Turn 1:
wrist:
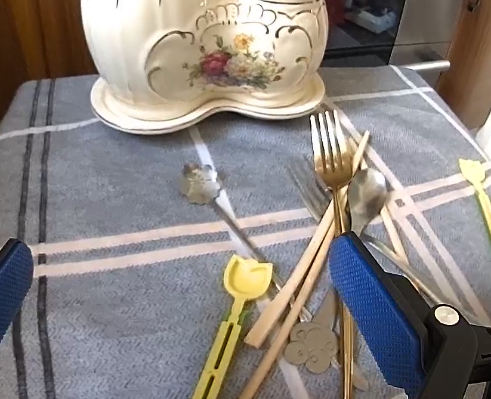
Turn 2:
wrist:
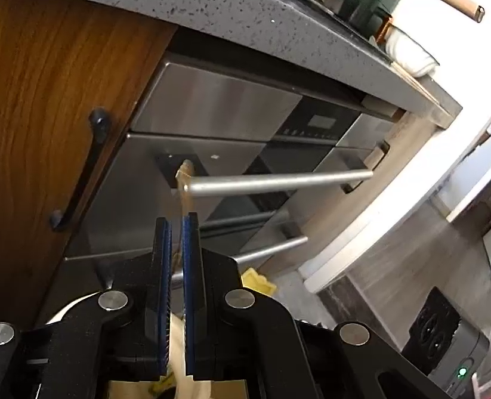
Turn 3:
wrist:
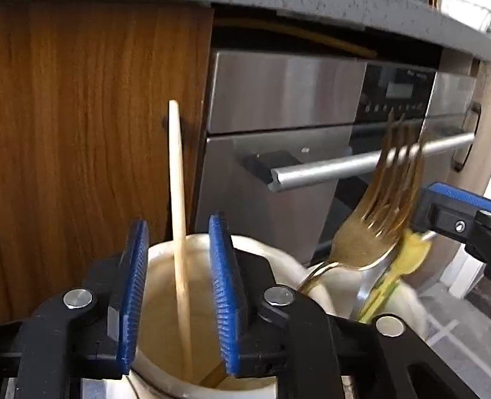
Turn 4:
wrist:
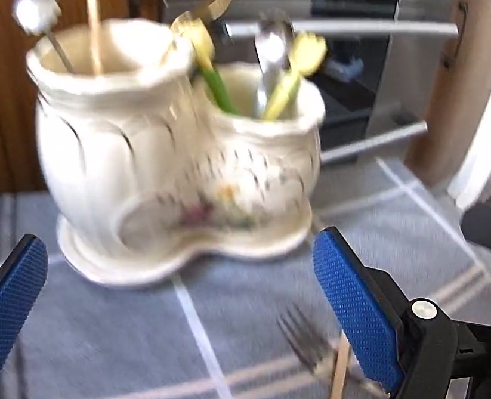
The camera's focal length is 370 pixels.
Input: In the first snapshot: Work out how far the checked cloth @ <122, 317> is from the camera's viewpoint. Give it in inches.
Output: 6.9
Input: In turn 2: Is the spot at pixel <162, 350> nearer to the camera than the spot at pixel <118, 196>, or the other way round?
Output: spot at pixel <162, 350>
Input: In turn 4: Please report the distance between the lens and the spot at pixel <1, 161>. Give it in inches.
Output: 13.7
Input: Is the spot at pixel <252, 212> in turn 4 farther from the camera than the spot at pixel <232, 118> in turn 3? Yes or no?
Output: No
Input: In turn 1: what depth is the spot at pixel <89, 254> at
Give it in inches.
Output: 7.7
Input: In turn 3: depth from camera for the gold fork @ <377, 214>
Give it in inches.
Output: 5.4
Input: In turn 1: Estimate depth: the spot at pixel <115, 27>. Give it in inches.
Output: 7.2
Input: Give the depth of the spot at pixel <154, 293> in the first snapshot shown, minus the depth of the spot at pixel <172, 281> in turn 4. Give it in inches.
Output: -2.4
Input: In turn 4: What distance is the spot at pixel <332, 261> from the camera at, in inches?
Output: 4.3
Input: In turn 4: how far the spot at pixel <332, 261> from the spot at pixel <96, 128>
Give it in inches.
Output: 4.4
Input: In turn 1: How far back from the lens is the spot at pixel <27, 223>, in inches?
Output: 7.9
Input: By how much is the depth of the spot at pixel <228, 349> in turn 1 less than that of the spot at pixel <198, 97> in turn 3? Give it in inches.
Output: 5.0
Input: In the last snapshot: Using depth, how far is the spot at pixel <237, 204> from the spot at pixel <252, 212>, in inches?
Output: 0.4
